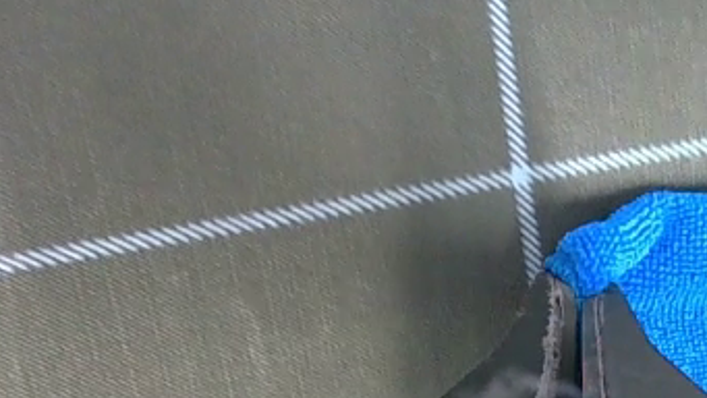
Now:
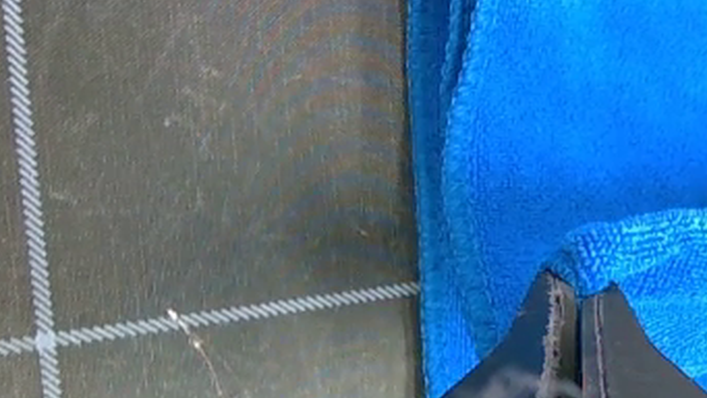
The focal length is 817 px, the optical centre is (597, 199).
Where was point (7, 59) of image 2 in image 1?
out of view
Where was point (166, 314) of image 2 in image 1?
out of view
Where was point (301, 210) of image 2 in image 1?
out of view
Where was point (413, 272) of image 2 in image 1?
out of view
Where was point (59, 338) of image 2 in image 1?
out of view
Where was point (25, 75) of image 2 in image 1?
out of view
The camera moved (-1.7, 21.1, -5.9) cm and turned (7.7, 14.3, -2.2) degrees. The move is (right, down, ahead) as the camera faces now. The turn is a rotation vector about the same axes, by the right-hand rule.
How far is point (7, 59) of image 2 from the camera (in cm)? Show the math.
In image 1: out of view, so can't triangulate
Estimated depth ≈ 16.0 cm
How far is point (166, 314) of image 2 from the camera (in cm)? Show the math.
In image 1: out of view, so can't triangulate
Estimated depth ≈ 17.5 cm
